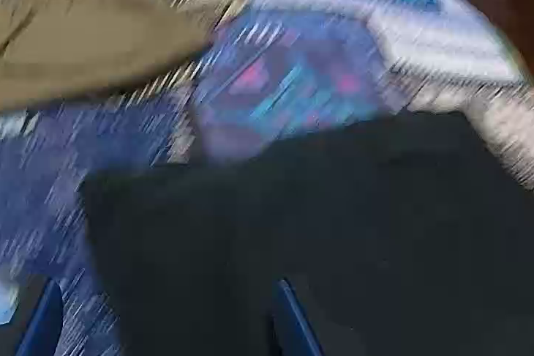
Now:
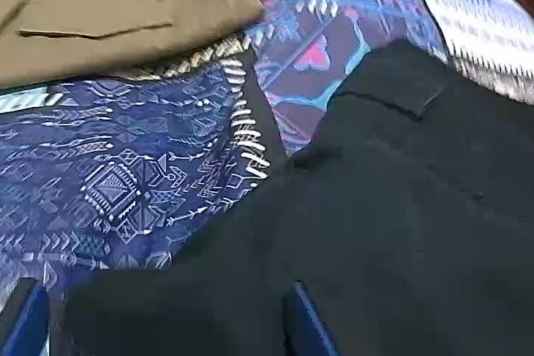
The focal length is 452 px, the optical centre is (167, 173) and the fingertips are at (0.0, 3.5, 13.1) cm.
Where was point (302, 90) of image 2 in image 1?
[235, 111]
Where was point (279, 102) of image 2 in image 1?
[212, 123]
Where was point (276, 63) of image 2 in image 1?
[213, 88]
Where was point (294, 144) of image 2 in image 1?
[228, 158]
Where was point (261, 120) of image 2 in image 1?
[199, 138]
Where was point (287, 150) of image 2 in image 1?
[222, 164]
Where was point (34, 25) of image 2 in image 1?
[16, 61]
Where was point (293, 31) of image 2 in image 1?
[232, 58]
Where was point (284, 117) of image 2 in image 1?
[218, 135]
